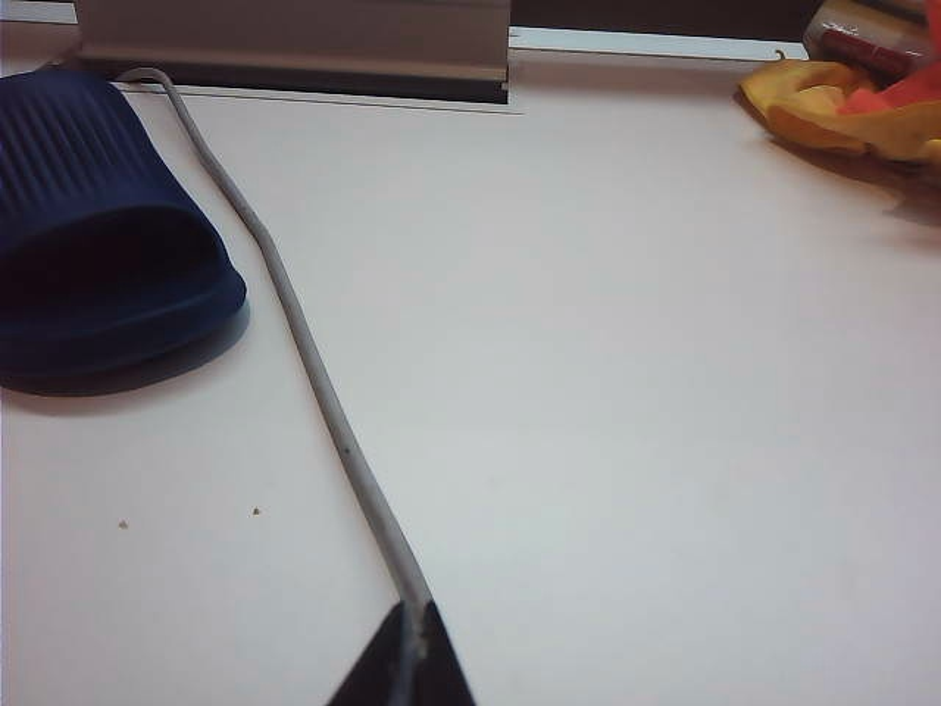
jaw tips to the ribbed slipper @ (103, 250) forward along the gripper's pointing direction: 20.6 cm
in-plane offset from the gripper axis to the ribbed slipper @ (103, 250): 15.9 cm to the left and 3.4 cm down
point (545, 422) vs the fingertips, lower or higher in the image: higher
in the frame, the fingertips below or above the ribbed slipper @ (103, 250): below
